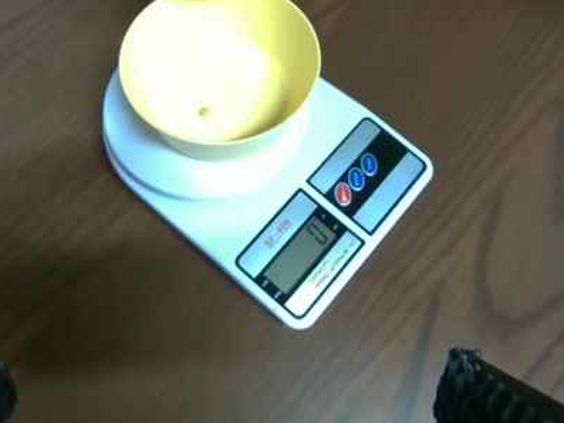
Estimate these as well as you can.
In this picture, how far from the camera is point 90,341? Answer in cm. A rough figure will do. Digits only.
28
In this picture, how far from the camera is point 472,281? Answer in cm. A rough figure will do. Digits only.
32
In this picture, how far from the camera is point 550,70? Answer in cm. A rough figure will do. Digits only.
38
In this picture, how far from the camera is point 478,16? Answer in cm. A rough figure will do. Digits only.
40
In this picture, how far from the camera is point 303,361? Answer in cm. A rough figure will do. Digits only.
29
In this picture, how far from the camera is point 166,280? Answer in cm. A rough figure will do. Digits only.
30
